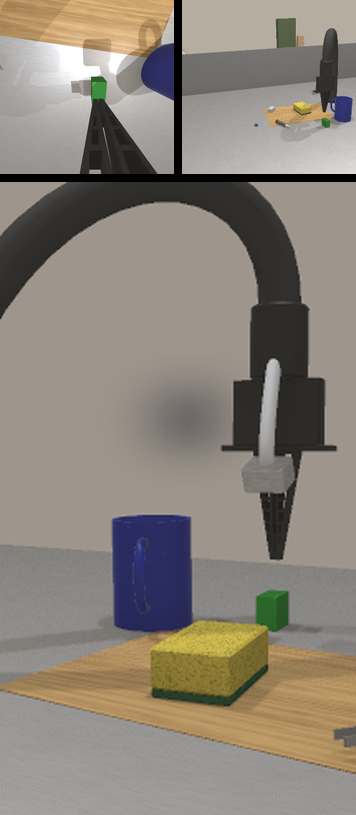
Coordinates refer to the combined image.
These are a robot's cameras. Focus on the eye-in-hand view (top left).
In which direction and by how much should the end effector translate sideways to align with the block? Right: 0.005 metres
